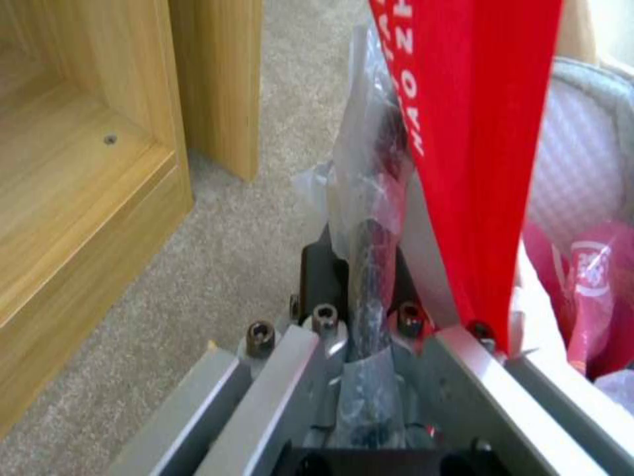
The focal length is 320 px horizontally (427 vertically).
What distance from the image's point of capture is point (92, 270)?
32.8cm

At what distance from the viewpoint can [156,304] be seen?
38.7cm

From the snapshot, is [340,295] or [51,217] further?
[51,217]

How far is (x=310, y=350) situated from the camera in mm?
86

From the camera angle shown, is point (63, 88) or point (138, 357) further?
point (63, 88)

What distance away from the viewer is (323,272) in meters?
0.117

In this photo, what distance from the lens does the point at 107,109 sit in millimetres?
403

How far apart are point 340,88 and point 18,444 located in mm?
624

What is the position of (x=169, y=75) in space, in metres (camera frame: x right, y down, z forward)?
(-0.164, -0.139, 0.354)

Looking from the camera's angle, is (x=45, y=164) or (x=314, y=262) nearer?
(x=314, y=262)

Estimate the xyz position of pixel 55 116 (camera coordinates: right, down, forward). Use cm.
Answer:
(-31.1, -11.3, 37.8)

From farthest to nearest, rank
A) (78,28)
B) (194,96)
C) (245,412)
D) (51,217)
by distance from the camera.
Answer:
1. (194,96)
2. (78,28)
3. (51,217)
4. (245,412)

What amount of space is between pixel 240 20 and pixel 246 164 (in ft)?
0.530

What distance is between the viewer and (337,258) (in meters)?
0.122

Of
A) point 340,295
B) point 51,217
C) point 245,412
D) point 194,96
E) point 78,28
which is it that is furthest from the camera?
point 194,96

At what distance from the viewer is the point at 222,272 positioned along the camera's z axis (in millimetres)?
424

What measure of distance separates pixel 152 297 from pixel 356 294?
35.9cm

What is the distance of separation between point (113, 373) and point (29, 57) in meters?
0.341

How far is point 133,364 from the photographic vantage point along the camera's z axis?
0.348 meters

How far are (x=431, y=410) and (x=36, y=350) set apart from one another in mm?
362

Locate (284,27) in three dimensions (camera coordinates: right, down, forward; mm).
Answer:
(-73, -377, 748)

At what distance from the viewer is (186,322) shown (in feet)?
1.257

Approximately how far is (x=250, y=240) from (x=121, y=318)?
0.566 feet
